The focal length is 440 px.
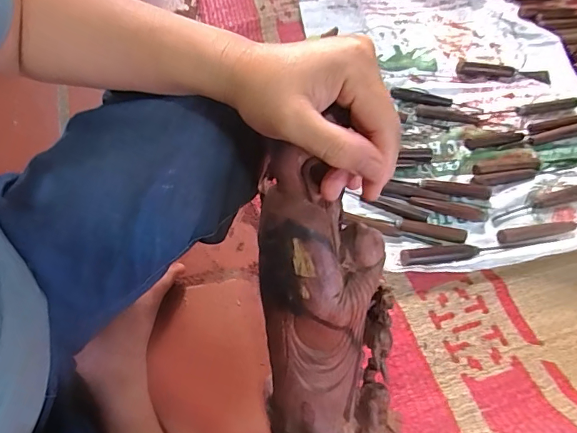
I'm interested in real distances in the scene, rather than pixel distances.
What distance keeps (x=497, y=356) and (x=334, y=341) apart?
1.363 ft

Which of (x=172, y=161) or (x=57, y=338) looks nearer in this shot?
(x=172, y=161)

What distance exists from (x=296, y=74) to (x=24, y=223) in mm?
269

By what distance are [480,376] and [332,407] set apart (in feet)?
1.122

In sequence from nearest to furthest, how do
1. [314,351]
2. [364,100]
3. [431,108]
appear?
[364,100] < [314,351] < [431,108]

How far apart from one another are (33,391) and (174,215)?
195 mm

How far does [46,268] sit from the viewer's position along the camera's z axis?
352 millimetres

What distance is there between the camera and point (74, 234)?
1.133ft

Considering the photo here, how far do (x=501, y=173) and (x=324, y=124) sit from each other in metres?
0.632

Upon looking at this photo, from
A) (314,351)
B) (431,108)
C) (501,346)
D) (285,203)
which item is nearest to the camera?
(285,203)

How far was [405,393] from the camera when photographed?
0.607 m

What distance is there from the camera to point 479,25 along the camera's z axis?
0.974 m

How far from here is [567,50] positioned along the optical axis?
945mm

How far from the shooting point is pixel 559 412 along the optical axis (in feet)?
1.963

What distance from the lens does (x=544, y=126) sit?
0.851 meters

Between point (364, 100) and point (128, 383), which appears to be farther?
point (128, 383)

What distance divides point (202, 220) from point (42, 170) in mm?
149

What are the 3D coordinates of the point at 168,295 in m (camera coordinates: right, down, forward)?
(-0.182, 0.118, 0.629)

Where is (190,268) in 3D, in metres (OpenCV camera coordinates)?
(-0.155, 0.080, 0.655)

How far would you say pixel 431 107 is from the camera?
0.857m

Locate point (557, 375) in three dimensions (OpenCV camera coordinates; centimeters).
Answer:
(34.0, 20.9, 63.5)

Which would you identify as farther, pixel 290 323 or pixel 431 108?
pixel 431 108

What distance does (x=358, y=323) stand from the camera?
32.9cm
